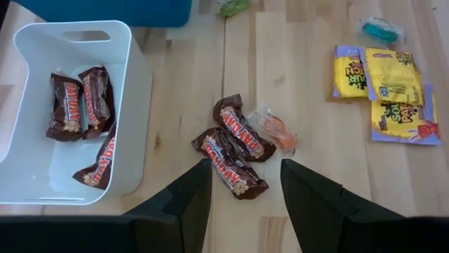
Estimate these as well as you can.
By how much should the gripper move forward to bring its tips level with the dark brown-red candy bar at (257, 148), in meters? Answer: about 0.14m
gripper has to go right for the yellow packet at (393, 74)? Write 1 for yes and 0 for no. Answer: 1
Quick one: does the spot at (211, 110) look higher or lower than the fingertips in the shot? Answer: higher
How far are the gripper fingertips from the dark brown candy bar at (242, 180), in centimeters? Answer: about 15cm
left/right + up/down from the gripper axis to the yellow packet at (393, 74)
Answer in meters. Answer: right 0.20m, then up 0.02m
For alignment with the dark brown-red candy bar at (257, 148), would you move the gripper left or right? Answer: right
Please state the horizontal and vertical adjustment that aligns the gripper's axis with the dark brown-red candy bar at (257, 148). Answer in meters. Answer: right 0.03m, then down 0.06m
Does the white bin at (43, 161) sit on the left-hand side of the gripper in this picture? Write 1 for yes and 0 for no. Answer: 1
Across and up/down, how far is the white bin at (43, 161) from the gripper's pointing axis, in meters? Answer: left 0.24m, then down 0.08m
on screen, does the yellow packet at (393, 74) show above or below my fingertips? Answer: above
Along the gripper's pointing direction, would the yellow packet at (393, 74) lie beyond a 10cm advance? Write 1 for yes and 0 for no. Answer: 1
